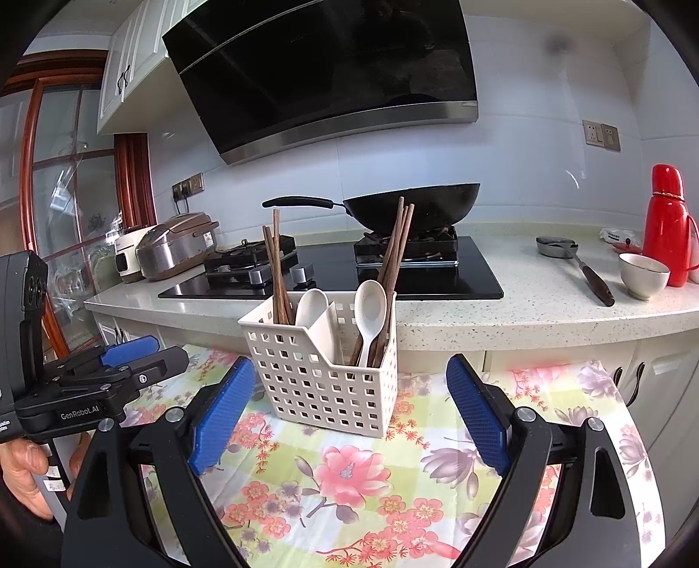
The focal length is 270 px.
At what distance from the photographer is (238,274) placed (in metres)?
0.651

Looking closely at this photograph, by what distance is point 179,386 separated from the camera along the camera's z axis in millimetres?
385

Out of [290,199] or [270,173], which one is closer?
[290,199]

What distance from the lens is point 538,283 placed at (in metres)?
0.368

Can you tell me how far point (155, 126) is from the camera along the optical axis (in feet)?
3.363

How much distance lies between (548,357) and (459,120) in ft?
2.275

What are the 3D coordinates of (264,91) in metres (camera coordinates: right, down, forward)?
(-0.270, -0.614, 0.641)

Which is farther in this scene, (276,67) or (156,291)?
(156,291)

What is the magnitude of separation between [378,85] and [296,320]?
2.230 feet

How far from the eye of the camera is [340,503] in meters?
0.194

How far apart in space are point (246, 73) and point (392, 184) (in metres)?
0.614

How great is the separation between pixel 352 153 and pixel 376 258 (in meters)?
0.492

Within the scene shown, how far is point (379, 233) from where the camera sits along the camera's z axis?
1.809ft

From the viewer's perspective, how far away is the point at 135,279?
93.1 centimetres

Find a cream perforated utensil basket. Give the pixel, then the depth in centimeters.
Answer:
[323,380], 25.3 centimeters

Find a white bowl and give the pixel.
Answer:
(645, 275)

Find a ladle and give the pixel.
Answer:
[577, 262]

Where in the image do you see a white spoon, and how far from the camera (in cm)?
(370, 315), 27.4 cm

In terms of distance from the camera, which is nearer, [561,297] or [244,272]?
[561,297]

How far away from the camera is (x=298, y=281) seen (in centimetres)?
48.2

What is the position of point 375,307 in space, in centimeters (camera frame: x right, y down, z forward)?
(2.4, 1.9, 26.9)

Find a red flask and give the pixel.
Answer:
(669, 223)
